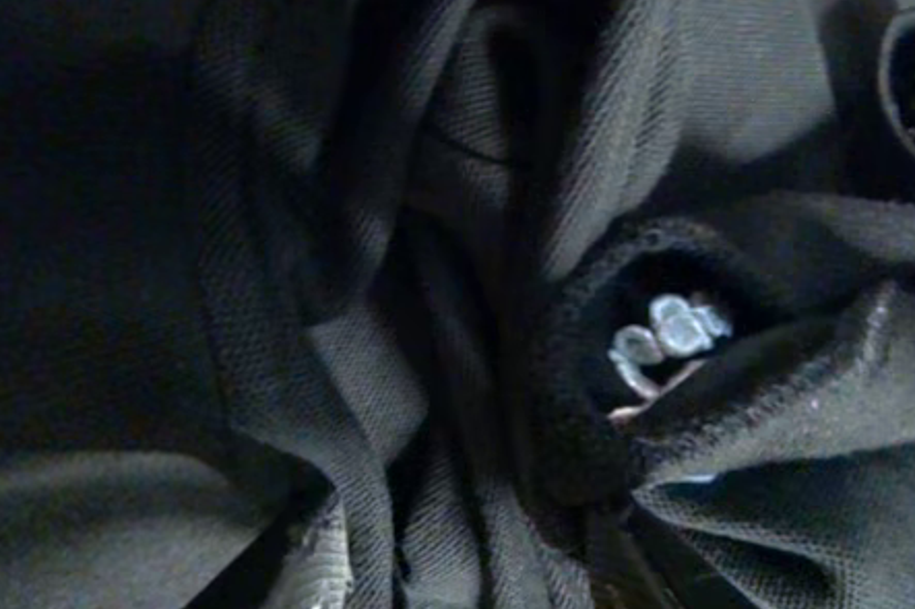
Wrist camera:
Aligning the TCP with the black fabric at (271, 172) requires a shift to the left.
From the lens, the black fabric at (271, 172) is about 9 cm away.
